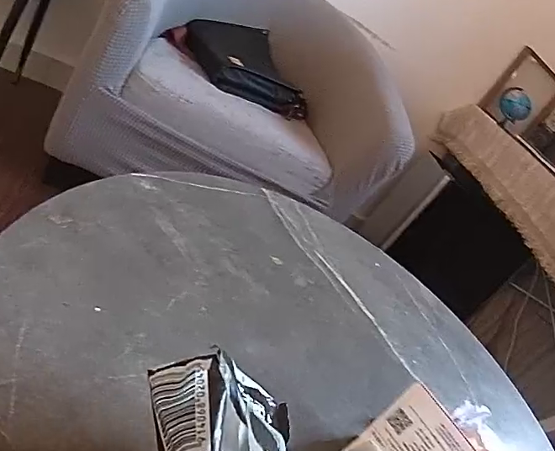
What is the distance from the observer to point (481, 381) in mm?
389

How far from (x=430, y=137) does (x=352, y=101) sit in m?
0.64

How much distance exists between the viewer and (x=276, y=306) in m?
0.28

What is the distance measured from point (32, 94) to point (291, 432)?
1.52 metres

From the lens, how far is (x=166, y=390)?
0.444ft

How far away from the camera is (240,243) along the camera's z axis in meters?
0.31

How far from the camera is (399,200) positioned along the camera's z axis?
5.573 feet

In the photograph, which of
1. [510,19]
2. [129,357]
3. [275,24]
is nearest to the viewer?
[129,357]

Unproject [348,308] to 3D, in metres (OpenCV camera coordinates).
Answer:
(0.046, 0.052, 0.331)

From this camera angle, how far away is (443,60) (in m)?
1.61

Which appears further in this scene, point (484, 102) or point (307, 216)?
point (484, 102)

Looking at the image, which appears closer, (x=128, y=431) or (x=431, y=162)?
(x=128, y=431)

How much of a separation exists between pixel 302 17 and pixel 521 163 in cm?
71.8

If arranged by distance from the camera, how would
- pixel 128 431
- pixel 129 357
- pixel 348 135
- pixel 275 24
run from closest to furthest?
pixel 128 431 → pixel 129 357 → pixel 348 135 → pixel 275 24

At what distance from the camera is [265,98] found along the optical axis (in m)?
1.21

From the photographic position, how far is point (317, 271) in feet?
1.12

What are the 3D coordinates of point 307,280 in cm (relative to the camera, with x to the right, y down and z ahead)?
(1.9, 3.4, 32.5)

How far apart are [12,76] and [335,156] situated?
1.06 meters

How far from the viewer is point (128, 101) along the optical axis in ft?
3.21

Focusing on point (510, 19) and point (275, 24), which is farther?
point (510, 19)

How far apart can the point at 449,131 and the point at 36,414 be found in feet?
5.70

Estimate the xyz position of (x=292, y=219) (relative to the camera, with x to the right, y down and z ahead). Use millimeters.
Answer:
(11, -5, 383)
